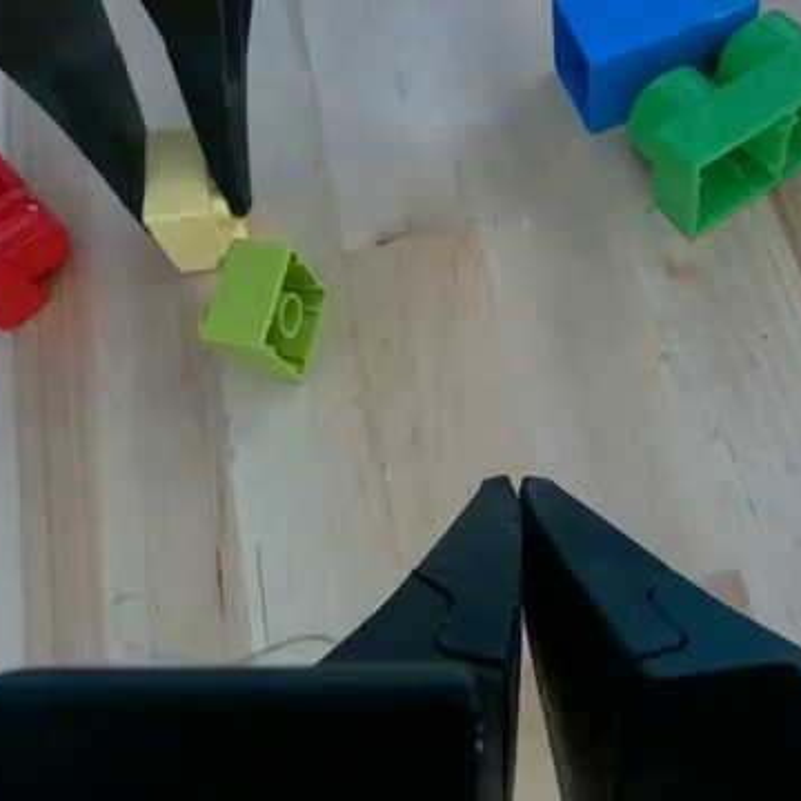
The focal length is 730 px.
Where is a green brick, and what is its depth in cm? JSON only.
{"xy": [728, 132], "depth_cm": 19.1}
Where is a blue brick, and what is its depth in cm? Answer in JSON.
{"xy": [626, 41], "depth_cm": 20.8}
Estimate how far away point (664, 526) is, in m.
0.194
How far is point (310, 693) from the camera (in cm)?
3.5
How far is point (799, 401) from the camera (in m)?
0.198
